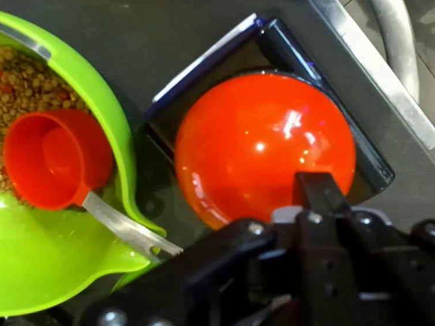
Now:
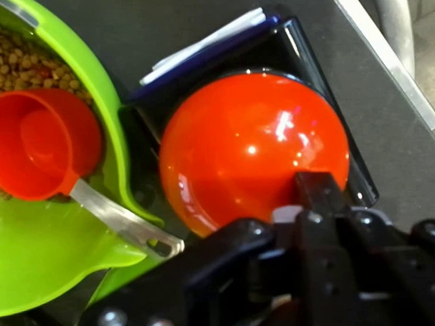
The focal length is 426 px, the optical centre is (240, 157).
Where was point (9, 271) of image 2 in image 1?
[30, 273]
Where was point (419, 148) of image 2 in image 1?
[415, 165]
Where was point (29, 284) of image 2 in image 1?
[46, 286]
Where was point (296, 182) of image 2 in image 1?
moved
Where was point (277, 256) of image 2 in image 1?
on the gripper
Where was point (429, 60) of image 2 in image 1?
out of view
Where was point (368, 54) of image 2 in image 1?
[362, 76]
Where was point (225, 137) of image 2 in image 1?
moved
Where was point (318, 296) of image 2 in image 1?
on the gripper
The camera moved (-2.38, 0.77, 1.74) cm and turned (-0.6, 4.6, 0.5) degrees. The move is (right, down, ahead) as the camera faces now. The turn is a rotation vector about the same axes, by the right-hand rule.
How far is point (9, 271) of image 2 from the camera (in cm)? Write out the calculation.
In image 1: (30, 273)
Lens distortion: small
Without the rotation = (30, 273) rotated by (0.6, -4.6, -0.5) degrees = (-13, 275)
Disparity in x = -13 - 9 = -22 px
Pixels from centre = -13 - 240 = -253 px
Depth = (focal length × move right - pixels from centre × move ahead) / disparity = (426 × (-2.38) - (-253) × 1.74) / (-22) = (-1013.88 - (-440.22)) / (-22) = -573.66 / (-22) = 26.1 cm
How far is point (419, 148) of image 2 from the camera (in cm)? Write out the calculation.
In image 1: (415, 165)
Lens distortion: small
Without the rotation = (415, 165) rotated by (0.6, -4.6, -0.5) degrees = (376, 159)
Disparity in x = 376 - 419 = -43 px
Pixels from centre = 376 - 240 = 136 px
Depth = (focal length × move right - pixels from centre × move ahead) / disparity = (426 × (-2.38) - 136 × 1.74) / (-43) = (-1013.88 - 236.64) / (-43) = -1250.52 / (-43) = 29.1 cm
